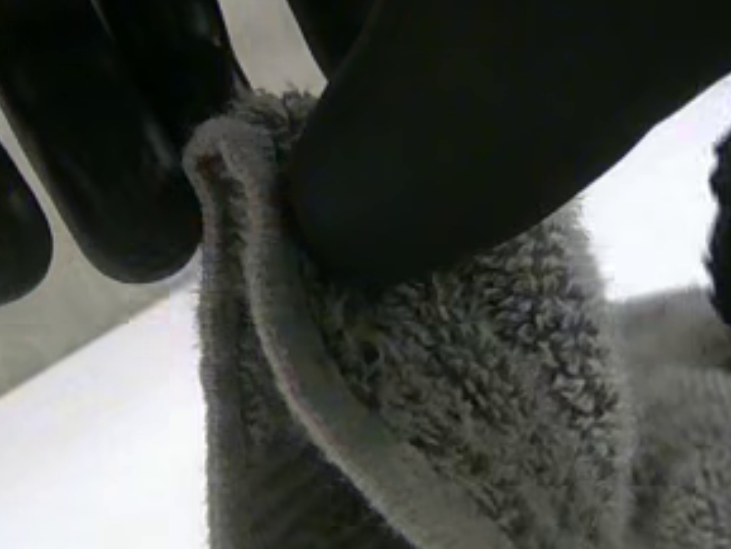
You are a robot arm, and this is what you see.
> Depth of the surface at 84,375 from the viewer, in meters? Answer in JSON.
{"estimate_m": 0.698}
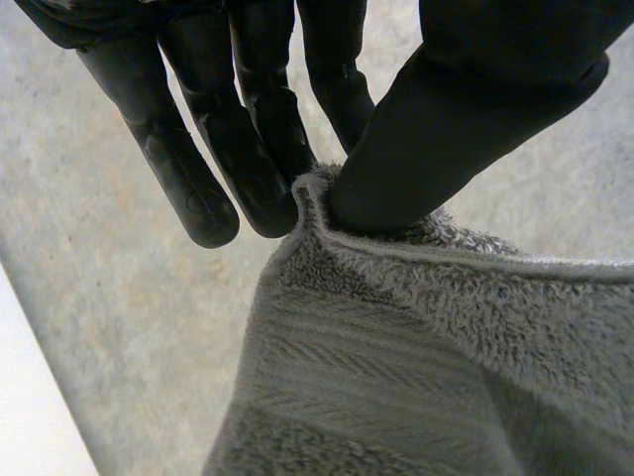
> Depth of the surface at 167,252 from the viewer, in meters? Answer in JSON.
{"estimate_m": 0.697}
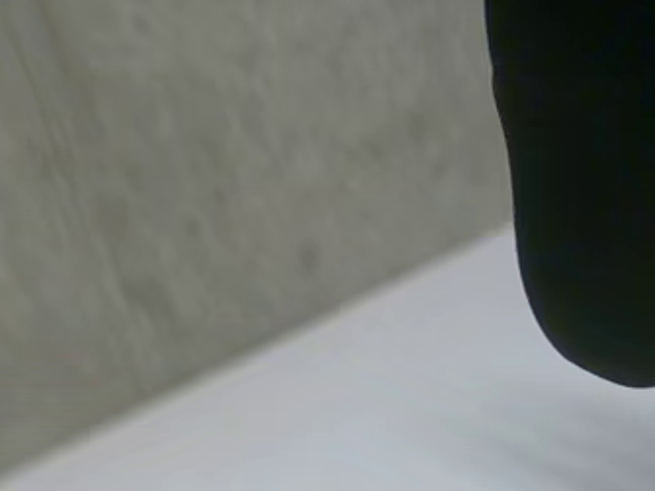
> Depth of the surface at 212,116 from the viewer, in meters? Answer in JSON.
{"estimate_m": 0.750}
